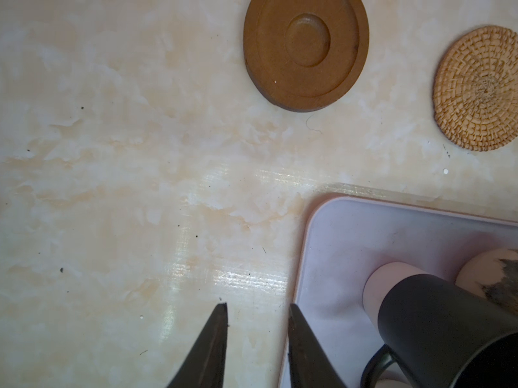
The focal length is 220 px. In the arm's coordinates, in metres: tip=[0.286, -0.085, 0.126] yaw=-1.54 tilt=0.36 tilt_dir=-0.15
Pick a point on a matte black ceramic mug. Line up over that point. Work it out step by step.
Matte black ceramic mug: pixel (456, 342)
Going straight down, the gripper lands at: (246, 231)
Offset right in the picture: about 0.124 m
Offset up in the picture: about -0.040 m
Picture right, in the arm's axes = (cos(yaw), sin(yaw)) = (cos(-1.54), sin(-1.54)) = (0.031, -1.000)
Picture up, in the arm's axes = (-sin(yaw), cos(yaw)) = (1.000, 0.031)
Move = offset right * picture right + offset up * picture up = 0.124 * (0.031, -1.000) + (-0.040) * (1.000, 0.031) = (-0.036, -0.125) m
Target = tip + move = (0.286, -0.085) + (-0.036, -0.125) = (0.250, -0.210) m
Length of the move = sqrt((-0.036)^2 + (-0.125)^2) = 0.130 m
Already lined up (within 0.02 m)? 0.130 >= 0.02, so no
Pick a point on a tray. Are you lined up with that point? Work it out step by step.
Tray: pixel (362, 233)
Going straight down, the gripper lands at: (246, 231)
Offset right in the picture: about 0.116 m
Offset up in the picture: about -0.005 m
Picture right, in the arm's axes = (cos(yaw), sin(yaw)) = (cos(-1.54), sin(-1.54)) = (0.031, -1.000)
Picture up, in the arm's axes = (-sin(yaw), cos(yaw)) = (1.000, 0.031)
Move = offset right * picture right + offset up * picture up = 0.116 * (0.031, -1.000) + (-0.005) * (1.000, 0.031) = (-0.001, -0.116) m
Target = tip + move = (0.286, -0.085) + (-0.001, -0.116) = (0.285, -0.201) m
Length of the move = sqrt((-0.001)^2 + (-0.116)^2) = 0.116 m
Lined up (within 0.02 m)? 0.116 >= 0.02, so no
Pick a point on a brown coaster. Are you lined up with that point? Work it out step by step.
Brown coaster: pixel (305, 38)
Going straight down, the gripper lands at: (246, 231)
Offset right in the picture: about 0.053 m
Offset up in the picture: about 0.163 m
Picture right, in the arm's axes = (cos(yaw), sin(yaw)) = (cos(-1.54), sin(-1.54)) = (0.031, -1.000)
Picture up, in the arm's axes = (-sin(yaw), cos(yaw)) = (1.000, 0.031)
Move = offset right * picture right + offset up * picture up = 0.053 * (0.031, -1.000) + 0.163 * (1.000, 0.031) = (0.165, -0.048) m
Target = tip + move = (0.286, -0.085) + (0.165, -0.048) = (0.451, -0.133) m
Length of the move = sqrt(0.165^2 + (-0.048)^2) = 0.172 m
Lined up (within 0.02 m)? 0.172 >= 0.02, so no
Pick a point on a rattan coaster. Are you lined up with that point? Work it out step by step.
Rattan coaster: pixel (487, 82)
Going straight down, the gripper lands at: (246, 231)
Offset right in the picture: about 0.231 m
Offset up in the picture: about 0.132 m
Picture right, in the arm's axes = (cos(yaw), sin(yaw)) = (cos(-1.54), sin(-1.54)) = (0.031, -1.000)
Picture up, in the arm's axes = (-sin(yaw), cos(yaw)) = (1.000, 0.031)
Move = offset right * picture right + offset up * picture up = 0.231 * (0.031, -1.000) + 0.132 * (1.000, 0.031) = (0.139, -0.227) m
Target = tip + move = (0.286, -0.085) + (0.139, -0.227) = (0.425, -0.312) m
Length of the move = sqrt(0.139^2 + (-0.227)^2) = 0.266 m
Lined up (within 0.02 m)? 0.266 >= 0.02, so no
